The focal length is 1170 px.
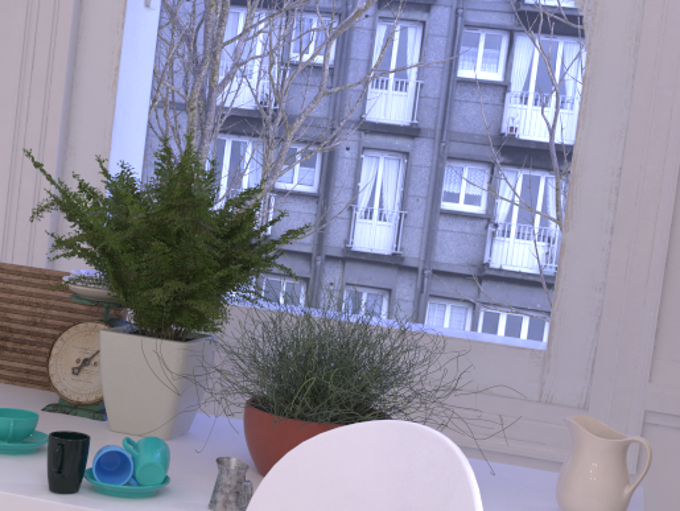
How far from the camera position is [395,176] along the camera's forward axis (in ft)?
19.2

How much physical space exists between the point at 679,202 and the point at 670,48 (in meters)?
0.31

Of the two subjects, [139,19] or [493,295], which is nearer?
[139,19]

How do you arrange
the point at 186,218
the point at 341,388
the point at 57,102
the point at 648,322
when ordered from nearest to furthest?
1. the point at 341,388
2. the point at 186,218
3. the point at 648,322
4. the point at 57,102

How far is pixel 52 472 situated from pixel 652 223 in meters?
1.31

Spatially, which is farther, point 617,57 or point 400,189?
point 400,189

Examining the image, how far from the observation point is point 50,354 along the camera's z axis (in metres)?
2.16

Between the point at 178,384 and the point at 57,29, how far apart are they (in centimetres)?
105

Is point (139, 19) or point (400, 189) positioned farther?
point (400, 189)

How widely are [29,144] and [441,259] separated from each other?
11.1ft

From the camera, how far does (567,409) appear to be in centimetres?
238

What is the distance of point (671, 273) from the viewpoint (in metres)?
2.33

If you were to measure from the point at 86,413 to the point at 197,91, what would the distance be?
2220mm

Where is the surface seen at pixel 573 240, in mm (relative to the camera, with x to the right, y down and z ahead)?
(484, -30, 2409)

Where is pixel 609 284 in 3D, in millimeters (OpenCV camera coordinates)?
(548, 59, 2359)

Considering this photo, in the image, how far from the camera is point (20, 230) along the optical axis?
2669 millimetres

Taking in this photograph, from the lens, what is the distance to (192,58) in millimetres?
4414

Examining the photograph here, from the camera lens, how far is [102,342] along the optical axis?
199cm

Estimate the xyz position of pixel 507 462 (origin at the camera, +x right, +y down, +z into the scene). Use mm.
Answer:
(349, 431, 2412)

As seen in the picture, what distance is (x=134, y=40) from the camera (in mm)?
2704

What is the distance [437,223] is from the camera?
5.82 m

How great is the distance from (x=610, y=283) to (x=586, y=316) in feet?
0.30

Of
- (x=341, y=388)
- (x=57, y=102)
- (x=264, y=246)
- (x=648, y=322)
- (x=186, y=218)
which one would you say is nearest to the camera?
(x=341, y=388)
